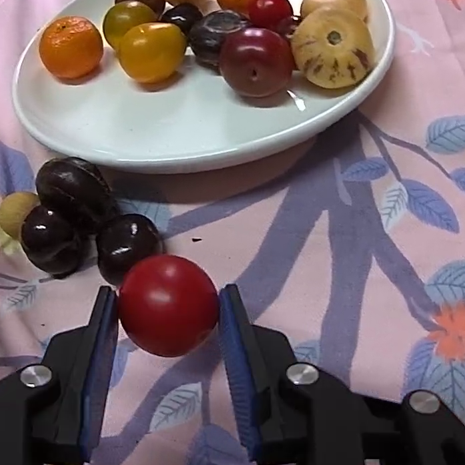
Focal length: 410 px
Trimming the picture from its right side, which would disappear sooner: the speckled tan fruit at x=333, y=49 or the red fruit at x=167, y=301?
The speckled tan fruit
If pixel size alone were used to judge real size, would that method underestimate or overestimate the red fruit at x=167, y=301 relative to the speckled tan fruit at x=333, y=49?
Overestimate
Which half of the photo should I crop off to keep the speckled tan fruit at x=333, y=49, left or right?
Left
